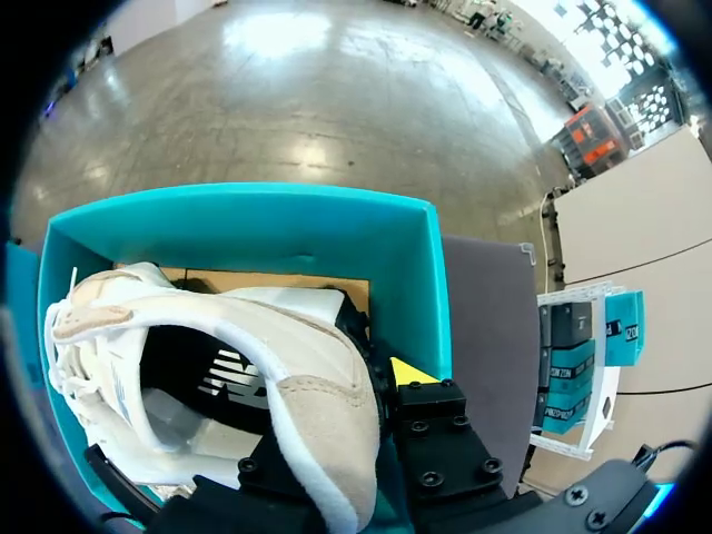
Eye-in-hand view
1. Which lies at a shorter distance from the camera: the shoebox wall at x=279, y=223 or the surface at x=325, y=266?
The shoebox wall at x=279, y=223.
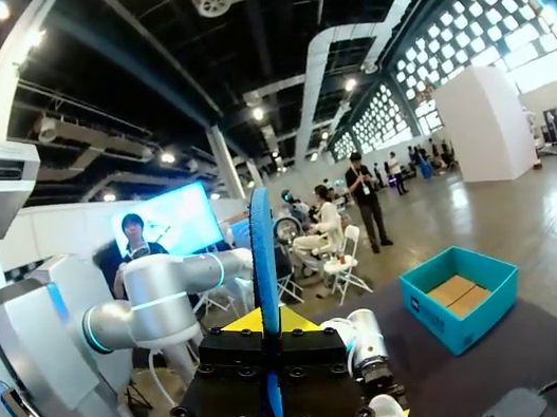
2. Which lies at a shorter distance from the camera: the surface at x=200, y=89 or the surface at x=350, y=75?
The surface at x=200, y=89.
